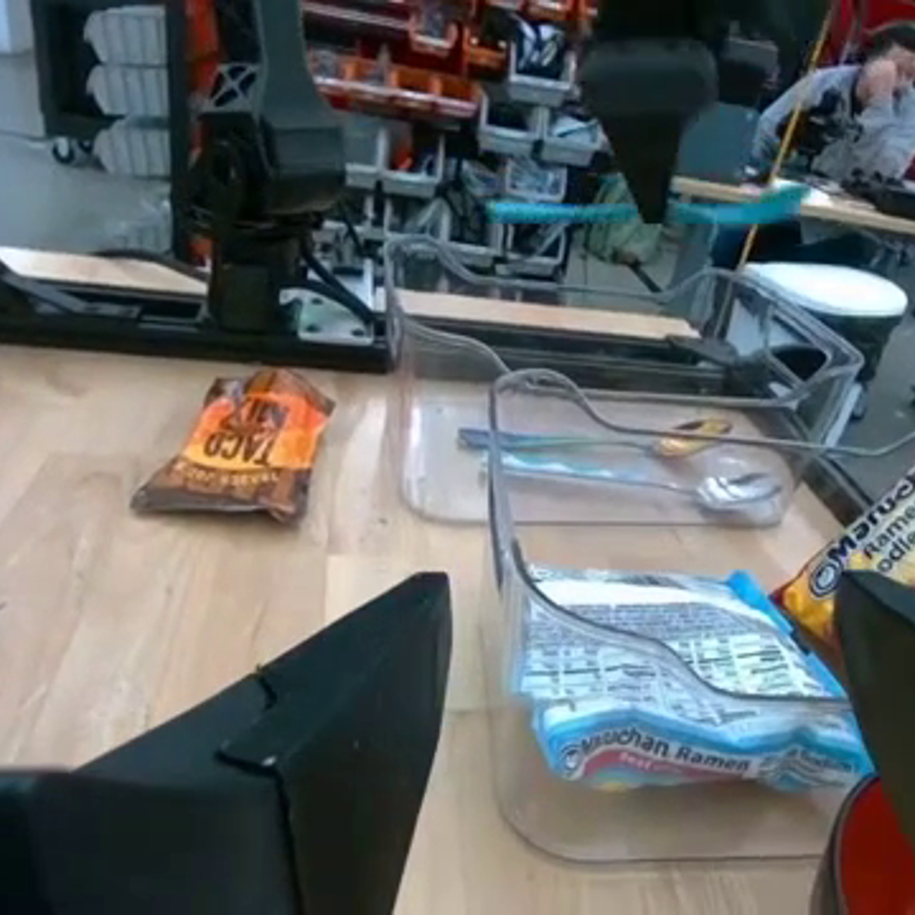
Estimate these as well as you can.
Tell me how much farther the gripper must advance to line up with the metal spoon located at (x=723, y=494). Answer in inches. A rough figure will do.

Approx. 14 inches

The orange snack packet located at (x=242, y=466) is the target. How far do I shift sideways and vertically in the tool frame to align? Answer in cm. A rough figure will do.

17 centimetres left, then 9 centimetres down

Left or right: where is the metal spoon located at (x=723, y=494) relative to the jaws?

Right

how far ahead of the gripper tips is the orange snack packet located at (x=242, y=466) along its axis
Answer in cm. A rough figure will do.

Approx. 29 centimetres

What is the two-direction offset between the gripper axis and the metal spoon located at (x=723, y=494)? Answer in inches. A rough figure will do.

3 inches right, then 5 inches down

